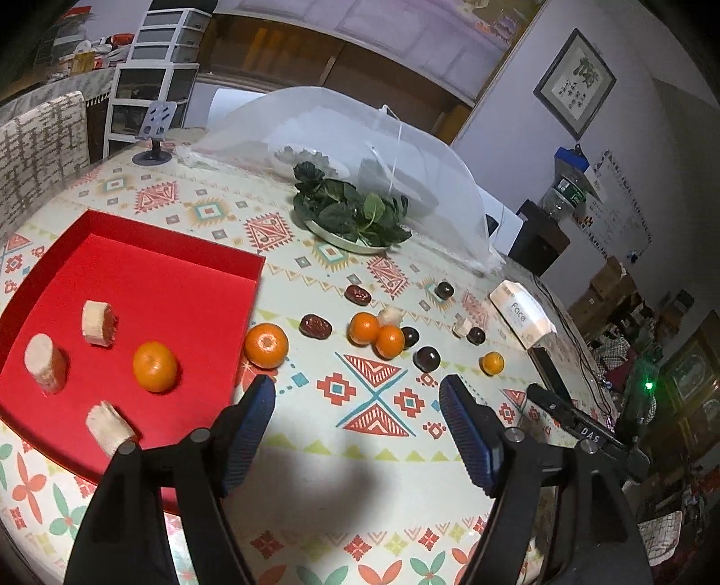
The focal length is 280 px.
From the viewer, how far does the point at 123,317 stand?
0.176m

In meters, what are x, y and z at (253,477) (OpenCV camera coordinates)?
(-0.073, 0.121, 0.156)

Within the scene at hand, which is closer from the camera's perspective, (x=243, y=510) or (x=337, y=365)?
(x=243, y=510)

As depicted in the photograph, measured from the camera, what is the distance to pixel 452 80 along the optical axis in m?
1.015

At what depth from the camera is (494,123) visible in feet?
3.792

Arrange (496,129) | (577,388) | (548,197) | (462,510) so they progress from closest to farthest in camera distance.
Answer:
(462,510) < (577,388) < (496,129) < (548,197)

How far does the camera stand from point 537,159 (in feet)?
4.217

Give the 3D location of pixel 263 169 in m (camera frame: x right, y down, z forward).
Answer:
(-0.173, -0.249, 0.445)

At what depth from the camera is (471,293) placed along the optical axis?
1.656ft

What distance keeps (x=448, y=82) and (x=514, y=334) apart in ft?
4.378

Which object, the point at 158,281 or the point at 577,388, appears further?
the point at 577,388

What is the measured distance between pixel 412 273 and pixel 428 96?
135.1 centimetres

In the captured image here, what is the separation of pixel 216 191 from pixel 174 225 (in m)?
0.114

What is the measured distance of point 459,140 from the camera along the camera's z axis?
49.41 inches

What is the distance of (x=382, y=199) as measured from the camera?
1.377 feet

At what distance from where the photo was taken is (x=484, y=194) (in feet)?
3.200

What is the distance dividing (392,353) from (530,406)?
10.67 inches
